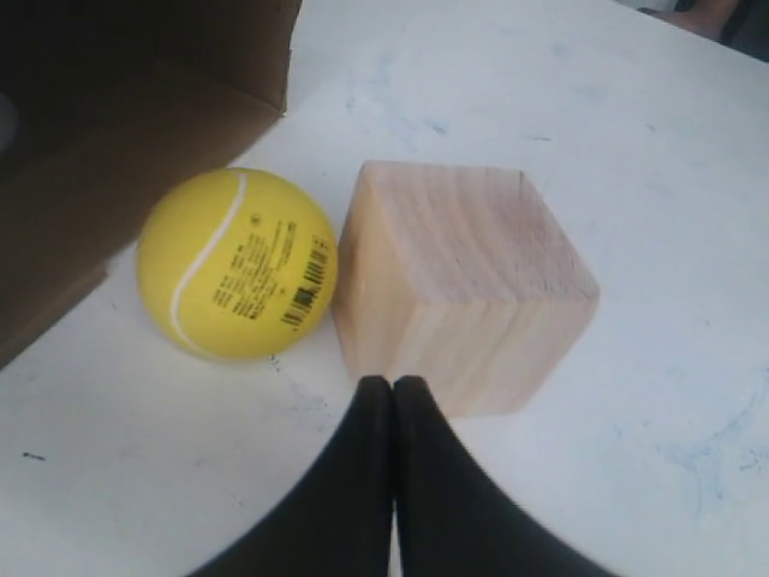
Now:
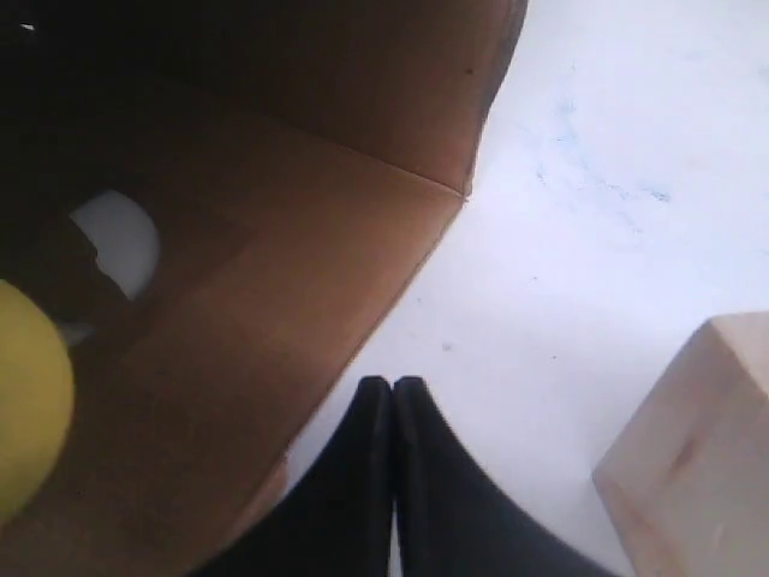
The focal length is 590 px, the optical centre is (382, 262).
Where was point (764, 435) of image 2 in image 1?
[379, 219]
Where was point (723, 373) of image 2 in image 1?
[370, 190]
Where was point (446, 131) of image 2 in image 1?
[263, 56]
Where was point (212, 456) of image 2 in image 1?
[50, 255]
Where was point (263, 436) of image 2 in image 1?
[91, 248]
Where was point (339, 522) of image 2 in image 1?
on the gripper
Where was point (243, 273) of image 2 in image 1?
[86, 147]
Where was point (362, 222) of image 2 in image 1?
[192, 122]
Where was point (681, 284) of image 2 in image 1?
hidden
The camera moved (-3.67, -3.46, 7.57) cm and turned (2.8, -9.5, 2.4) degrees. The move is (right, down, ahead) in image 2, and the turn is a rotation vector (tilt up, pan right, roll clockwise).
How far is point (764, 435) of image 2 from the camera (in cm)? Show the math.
In image 1: (379, 219)
Lens distortion: small
Without the rotation = (379, 219) rotated by (-2.8, 9.5, -2.4) degrees = (476, 246)
Disparity in x = 476 - 764 = -288 px
Pixels from centre = 476 - 382 = 94 px
Depth = (focal length * move right - pixels from centre * move ahead) / disparity = (590 * (-3.67) - 94 * 7.57) / (-288) = (-2165.3 - 711.58) / (-288) = -2876.88 / (-288) = 10.0 cm
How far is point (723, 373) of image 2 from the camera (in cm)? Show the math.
In image 1: (370, 190)
Lens distortion: small
Without the rotation = (370, 190) rotated by (-2.8, 9.5, -2.4) degrees = (466, 217)
Disparity in x = 466 - 723 = -257 px
Pixels from centre = 466 - 382 = 84 px
Depth = (focal length * move right - pixels from centre * move ahead) / disparity = (590 * (-3.67) - 84 * 7.57) / (-257) = (-2165.3 - 635.88) / (-257) = -2801.18 / (-257) = 10.9 cm
